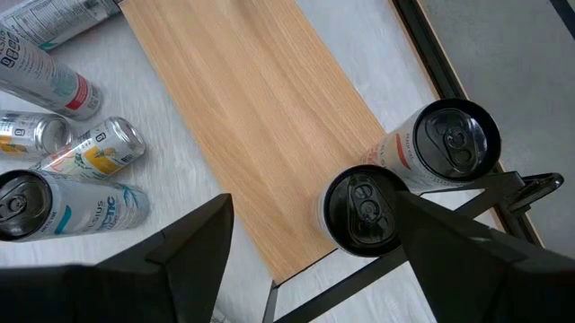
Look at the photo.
- Report the point-to-point distance between the surface at (260, 65) and the light wooden board at pixel (260, 117).
a: 13.1 cm b: 25.9 cm c: 3.4 cm d: 6.7 cm
- d
- please estimate depth for the light wooden board at pixel (260, 117)
a: 34.5 cm b: 50.5 cm c: 23.6 cm
- a
- Compute the depth of the surface at (465, 117) in camera coordinates.
a: 18.1 cm b: 9.1 cm
- a
- The surface at (97, 247) closer than 18 cm to the lens?
a: Yes b: No
- b
